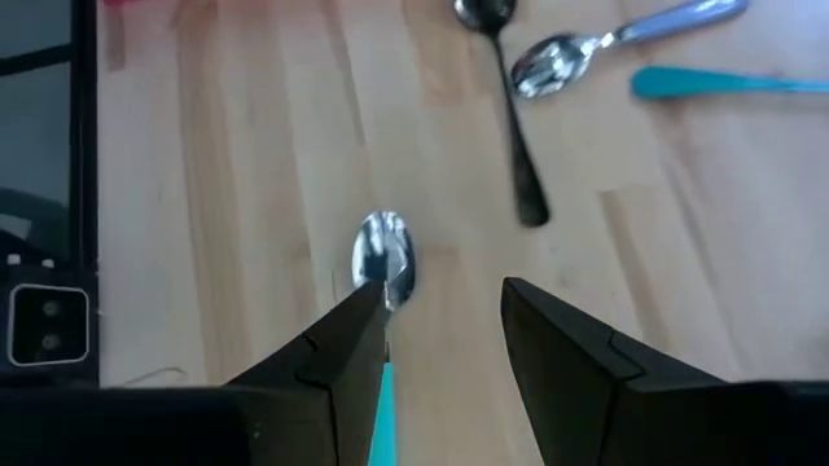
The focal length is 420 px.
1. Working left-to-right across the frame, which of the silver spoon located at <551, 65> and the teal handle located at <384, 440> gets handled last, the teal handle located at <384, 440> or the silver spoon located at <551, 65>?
the silver spoon
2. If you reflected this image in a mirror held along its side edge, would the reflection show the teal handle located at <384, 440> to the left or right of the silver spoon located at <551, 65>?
right
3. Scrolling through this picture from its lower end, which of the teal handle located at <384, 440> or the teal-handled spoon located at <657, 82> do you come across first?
the teal handle
